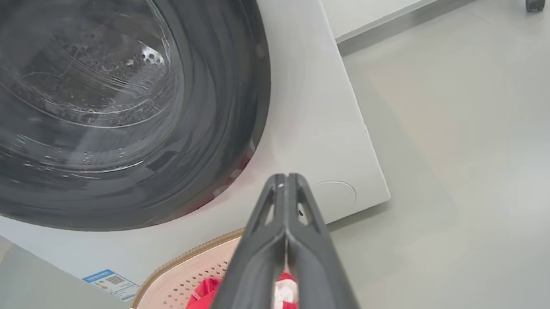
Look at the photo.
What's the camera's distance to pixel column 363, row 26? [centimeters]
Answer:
approx. 102.2 centimeters
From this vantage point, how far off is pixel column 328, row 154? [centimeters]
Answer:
approx. 49.9 centimeters
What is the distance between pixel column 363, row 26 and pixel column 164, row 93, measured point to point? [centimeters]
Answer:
approx. 79.0 centimeters
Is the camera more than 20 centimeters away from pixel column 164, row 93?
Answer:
yes
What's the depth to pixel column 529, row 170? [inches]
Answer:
approx. 21.1 inches
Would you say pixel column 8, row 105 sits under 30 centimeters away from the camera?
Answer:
no
